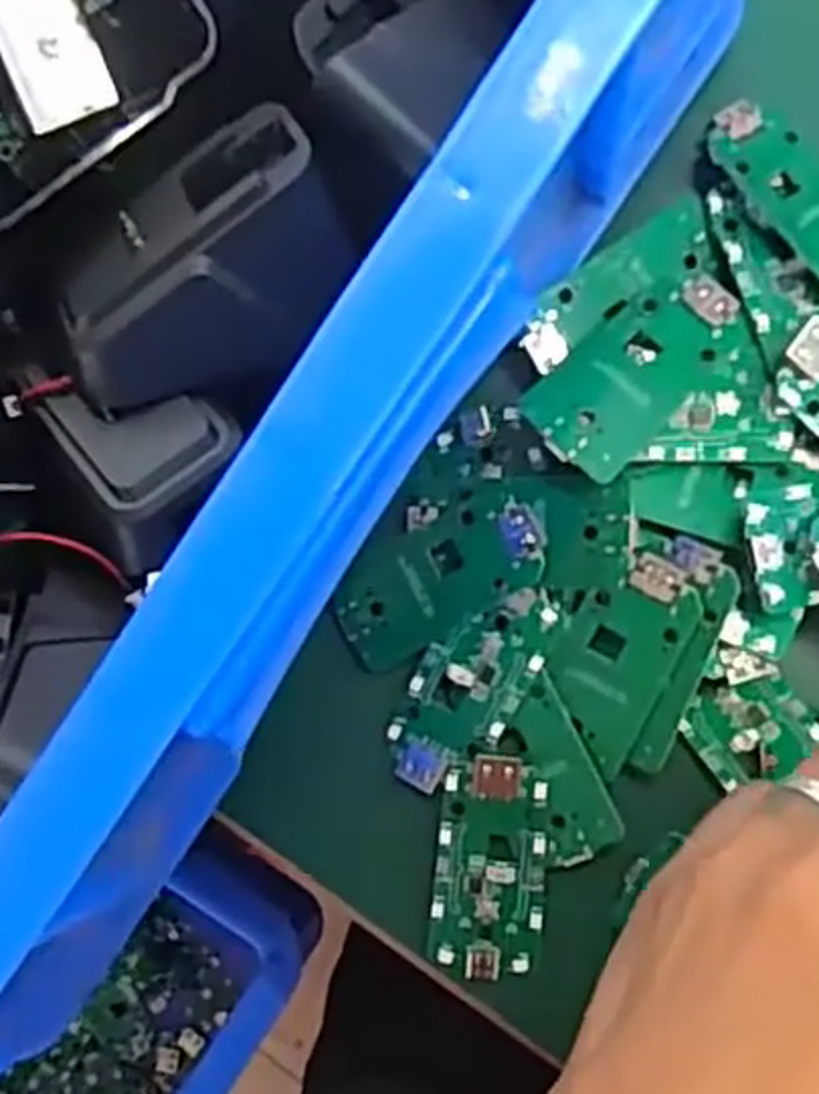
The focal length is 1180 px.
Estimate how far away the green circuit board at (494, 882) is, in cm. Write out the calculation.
Opposite edges: (502, 755), (478, 985)
Physical span ≈ 6.6 cm
Span in the image = √((502 - 478)² + (985 - 755)²) = 231 px
Distance = focal length · physical span / span in the image = 1180 · 6.6 / 231 = 33.7 cm
